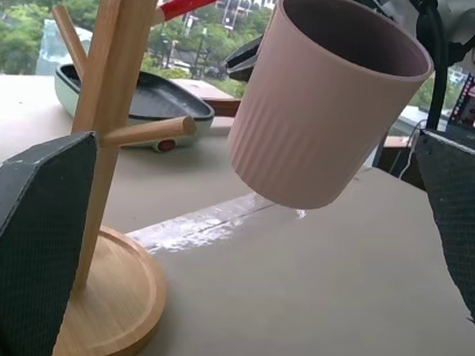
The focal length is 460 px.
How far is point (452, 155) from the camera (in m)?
0.086
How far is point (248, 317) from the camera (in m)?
0.309
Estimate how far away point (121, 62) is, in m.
0.223
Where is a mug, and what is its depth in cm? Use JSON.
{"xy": [337, 71], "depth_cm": 19.8}
